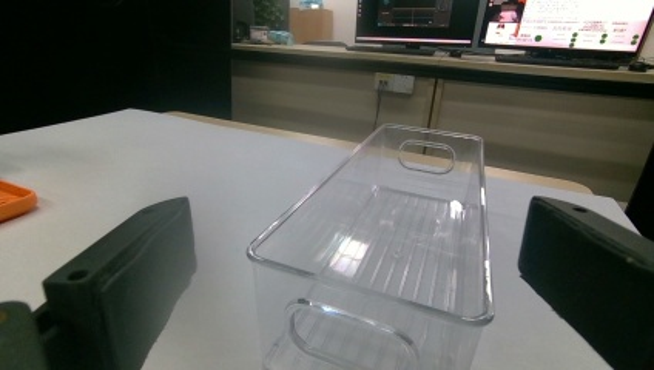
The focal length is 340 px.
[request] Next, the distance between the point at (498, 26) and the point at (330, 221). I need it in cm. Digits only.
[reply] 170
[request] Measure the straight-line distance from the point at (71, 147) to the point at (571, 167). I need it in cm. Digits only.
[reply] 165
[request] Could you estimate how far the point at (330, 221) is from the camera? I need it in cm. Digits only.
[reply] 25
[request] Can you tell if the point at (71, 147) is closer to the camera than the point at (498, 26)? Return a boolean.
[reply] True
